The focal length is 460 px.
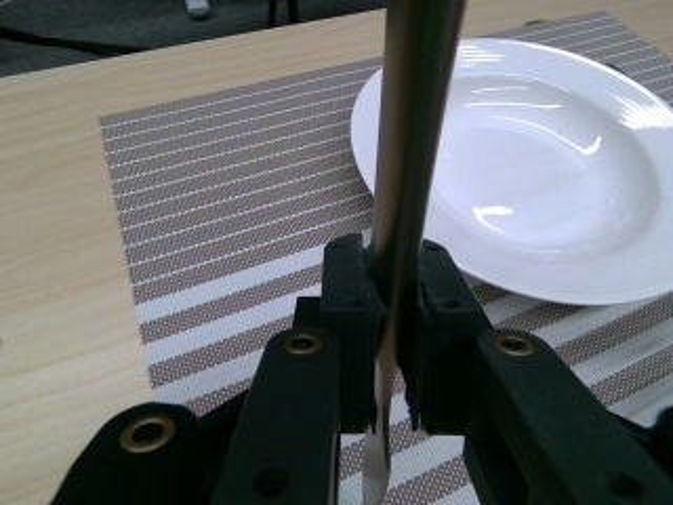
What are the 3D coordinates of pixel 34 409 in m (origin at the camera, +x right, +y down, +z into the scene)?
(-0.131, 0.068, 0.199)

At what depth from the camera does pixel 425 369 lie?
0.080 metres

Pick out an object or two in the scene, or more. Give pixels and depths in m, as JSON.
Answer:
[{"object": "placemat", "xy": [215, 167], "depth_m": 0.284}, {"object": "knife", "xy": [413, 127], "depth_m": 0.065}, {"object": "white plate", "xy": [552, 158], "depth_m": 0.292}]

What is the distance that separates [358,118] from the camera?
262 mm

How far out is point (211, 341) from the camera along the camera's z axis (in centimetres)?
22.0

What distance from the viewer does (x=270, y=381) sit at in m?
0.063

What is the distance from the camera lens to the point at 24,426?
0.195 meters

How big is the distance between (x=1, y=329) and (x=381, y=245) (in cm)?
21.9

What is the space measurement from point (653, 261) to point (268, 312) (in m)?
0.193

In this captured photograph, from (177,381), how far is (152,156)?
0.487ft

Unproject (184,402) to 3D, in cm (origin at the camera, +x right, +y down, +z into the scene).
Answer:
(-6.7, 6.7, 20.3)

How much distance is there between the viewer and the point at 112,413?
19.9 centimetres

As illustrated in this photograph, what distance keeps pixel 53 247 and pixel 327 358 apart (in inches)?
9.17

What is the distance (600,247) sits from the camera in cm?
24.3

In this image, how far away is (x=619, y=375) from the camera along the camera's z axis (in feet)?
0.723

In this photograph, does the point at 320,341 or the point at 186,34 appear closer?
the point at 320,341

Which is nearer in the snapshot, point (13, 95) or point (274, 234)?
point (274, 234)

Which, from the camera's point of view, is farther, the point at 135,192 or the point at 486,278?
the point at 135,192
